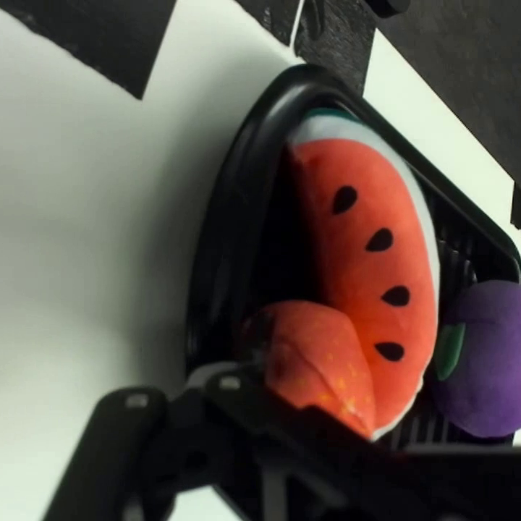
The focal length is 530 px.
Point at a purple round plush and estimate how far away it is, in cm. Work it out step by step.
Pixel: (493, 393)
Edge pixels: (489, 437), (507, 281)
Size in pixels = sqrt((507 - 489)**2 + (437 - 281)**2) = 157 px
Physical size ~ 8.3 cm
Distance = focal length * physical size / size in pixels = 530 * 8.3 / 157 = 28.0 cm
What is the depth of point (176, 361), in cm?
17.9
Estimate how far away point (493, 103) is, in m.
2.26
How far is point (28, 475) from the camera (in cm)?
14.4
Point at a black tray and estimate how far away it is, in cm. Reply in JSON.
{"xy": [265, 268], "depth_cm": 20.2}
